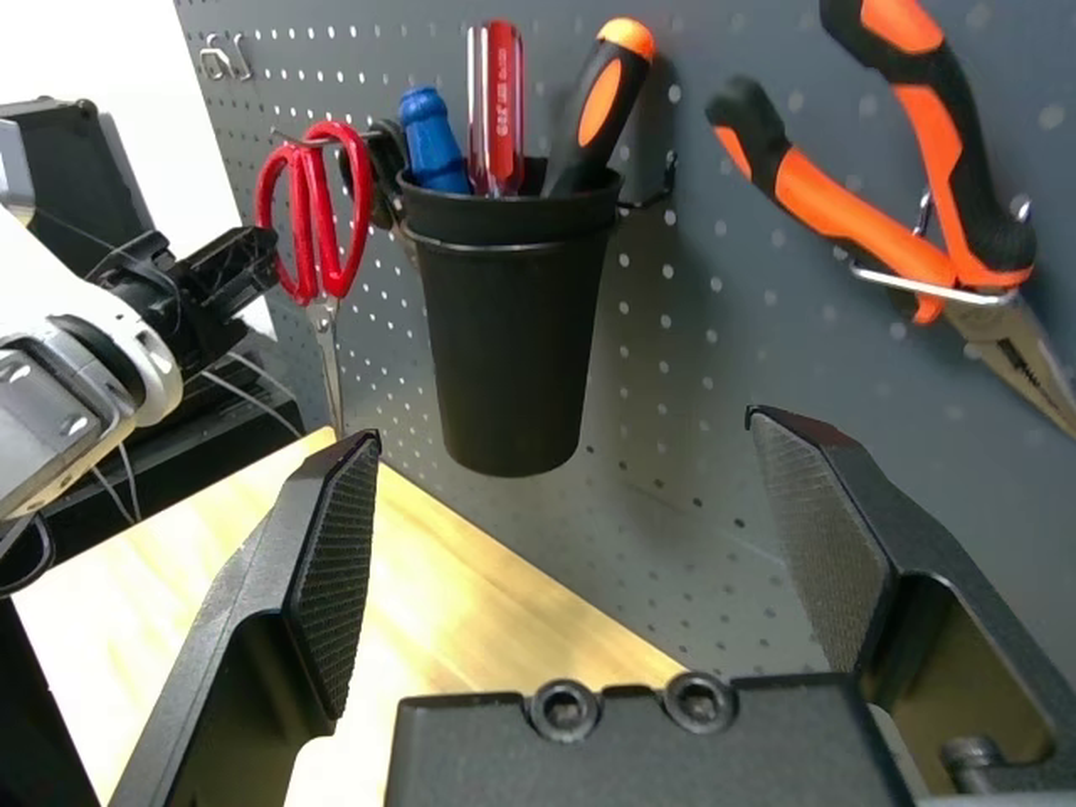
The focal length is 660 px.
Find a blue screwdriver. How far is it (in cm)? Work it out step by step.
Position in the image: (429, 143)
Edge pixels: (410, 149), (453, 137)
Apparent size = √((453 - 410)² + (149 - 137)²) = 45 px
Real size ≈ 1.6 cm
Depth = focal length × real size / apparent size = 660 × 1.6 / 45 = 23.5 cm
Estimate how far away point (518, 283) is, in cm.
23.3
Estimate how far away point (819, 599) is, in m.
0.099
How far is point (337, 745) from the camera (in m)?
0.370
